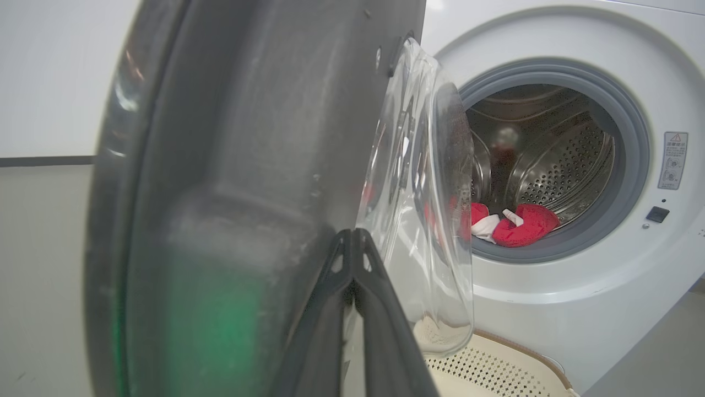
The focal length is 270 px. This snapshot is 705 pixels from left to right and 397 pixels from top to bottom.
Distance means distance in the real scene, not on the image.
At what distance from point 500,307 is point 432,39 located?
49.9 cm

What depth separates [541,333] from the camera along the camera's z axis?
512 millimetres

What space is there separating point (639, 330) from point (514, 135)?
1.647 feet

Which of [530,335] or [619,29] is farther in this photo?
[530,335]

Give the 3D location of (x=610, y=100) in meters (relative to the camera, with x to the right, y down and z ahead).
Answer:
(0.349, -0.152, 0.345)

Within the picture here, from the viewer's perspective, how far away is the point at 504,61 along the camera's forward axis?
0.382 m

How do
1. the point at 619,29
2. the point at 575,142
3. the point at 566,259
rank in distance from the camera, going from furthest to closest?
the point at 575,142, the point at 566,259, the point at 619,29

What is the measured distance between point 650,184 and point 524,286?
9.92 inches

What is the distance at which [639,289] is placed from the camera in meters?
0.408

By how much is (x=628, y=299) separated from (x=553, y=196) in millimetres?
333

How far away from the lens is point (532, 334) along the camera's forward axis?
522 mm

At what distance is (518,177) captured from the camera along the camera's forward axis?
0.741 meters

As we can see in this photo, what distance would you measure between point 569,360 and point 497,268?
0.780 ft

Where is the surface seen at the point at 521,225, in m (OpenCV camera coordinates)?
(0.328, 0.027, 0.517)

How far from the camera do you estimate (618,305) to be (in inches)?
16.99

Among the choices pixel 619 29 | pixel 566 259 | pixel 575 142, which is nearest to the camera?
pixel 619 29

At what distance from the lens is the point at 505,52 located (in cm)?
37.6

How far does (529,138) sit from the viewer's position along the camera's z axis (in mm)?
696

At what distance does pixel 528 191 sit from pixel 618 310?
374 mm

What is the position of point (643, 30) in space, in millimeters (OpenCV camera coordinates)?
(356, -224, 299)

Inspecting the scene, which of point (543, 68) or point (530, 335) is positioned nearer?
point (543, 68)

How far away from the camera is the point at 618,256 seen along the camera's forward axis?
1.374 feet

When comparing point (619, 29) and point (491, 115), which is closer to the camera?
point (619, 29)
